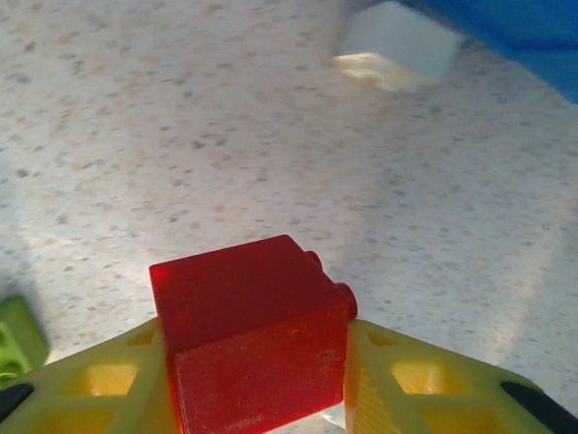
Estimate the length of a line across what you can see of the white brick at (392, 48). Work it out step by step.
Real span: about 4.3 cm
Endpoints: (347, 26), (444, 75)
Span in pixels = sqrt((444 - 347)^2 + (75 - 26)^2) = 109 px
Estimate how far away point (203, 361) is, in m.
0.08
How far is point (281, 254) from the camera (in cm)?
10.3
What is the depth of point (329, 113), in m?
0.17
